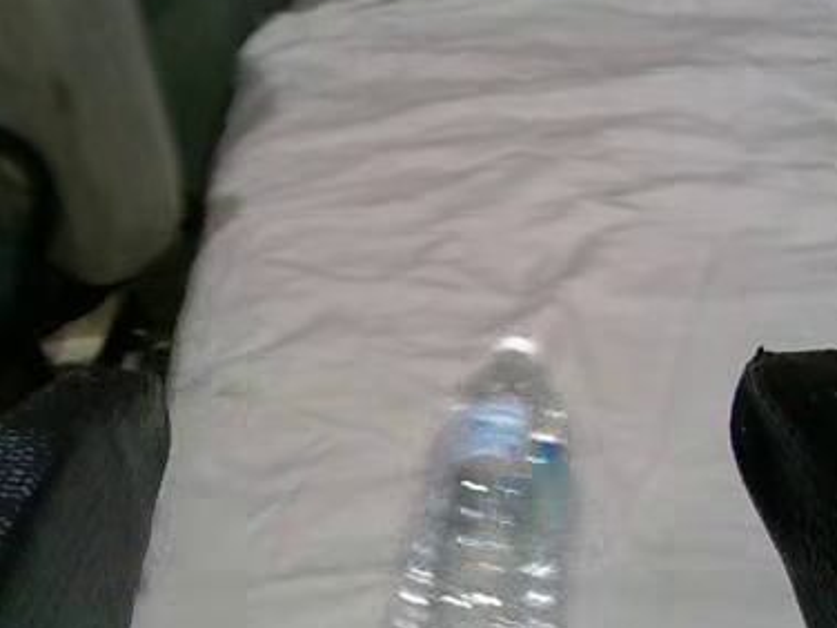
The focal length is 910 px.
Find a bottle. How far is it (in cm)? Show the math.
Position in the image: (488, 533)
Edge pixels: (420, 516), (570, 538)
Size in pixels = sqrt((570 - 420)^2 + (538 - 516)^2) = 152 px
Real size ≈ 7.3 cm
Distance = focal length * real size / size in pixels = 910 * 7.3 / 152 = 43.7 cm
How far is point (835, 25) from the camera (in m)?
0.85
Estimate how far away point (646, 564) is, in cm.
41.4
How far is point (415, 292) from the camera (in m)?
0.60
